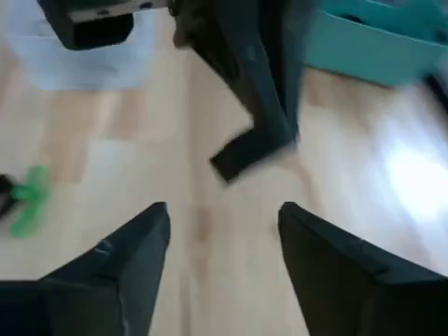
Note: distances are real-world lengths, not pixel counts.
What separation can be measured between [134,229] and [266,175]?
0.230 m

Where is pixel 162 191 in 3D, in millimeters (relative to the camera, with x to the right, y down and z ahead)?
(-54, 21, 261)

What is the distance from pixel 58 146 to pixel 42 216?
68 mm

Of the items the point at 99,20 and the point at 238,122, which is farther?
the point at 238,122

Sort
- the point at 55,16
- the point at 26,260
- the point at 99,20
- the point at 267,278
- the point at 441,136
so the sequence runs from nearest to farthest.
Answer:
the point at 55,16 < the point at 99,20 < the point at 26,260 < the point at 267,278 < the point at 441,136

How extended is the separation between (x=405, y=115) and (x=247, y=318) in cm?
33.6

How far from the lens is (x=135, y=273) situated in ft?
0.215

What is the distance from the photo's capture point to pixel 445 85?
1.442 ft

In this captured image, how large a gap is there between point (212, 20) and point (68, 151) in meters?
0.193

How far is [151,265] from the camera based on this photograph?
0.080m

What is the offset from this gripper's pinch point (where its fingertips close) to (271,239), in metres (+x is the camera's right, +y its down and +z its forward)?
(0.038, 0.043, 0.154)

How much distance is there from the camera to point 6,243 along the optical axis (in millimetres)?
206

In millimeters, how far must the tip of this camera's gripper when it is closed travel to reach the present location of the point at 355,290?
51

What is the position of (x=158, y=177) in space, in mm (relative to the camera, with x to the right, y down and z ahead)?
(-59, 9, 268)

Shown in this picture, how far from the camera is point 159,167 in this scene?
274 mm

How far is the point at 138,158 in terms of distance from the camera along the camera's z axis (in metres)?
0.274

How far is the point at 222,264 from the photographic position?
0.240 meters

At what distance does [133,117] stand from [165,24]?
0.171m

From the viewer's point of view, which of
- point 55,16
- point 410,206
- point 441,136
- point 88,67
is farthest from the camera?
point 441,136

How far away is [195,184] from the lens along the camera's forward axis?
0.274 meters

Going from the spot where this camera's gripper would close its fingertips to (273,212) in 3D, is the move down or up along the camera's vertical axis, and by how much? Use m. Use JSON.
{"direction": "down", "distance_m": 0.022}

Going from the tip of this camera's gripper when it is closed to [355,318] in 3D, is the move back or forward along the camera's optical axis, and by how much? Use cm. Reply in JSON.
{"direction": "back", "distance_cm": 4.3}

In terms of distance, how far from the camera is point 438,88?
1.461ft

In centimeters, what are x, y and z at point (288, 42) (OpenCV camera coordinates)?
(2.9, -5.6, 13.8)

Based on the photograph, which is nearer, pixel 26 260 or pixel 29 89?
pixel 26 260

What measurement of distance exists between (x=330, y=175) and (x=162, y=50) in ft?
0.791

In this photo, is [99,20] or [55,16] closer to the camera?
[55,16]
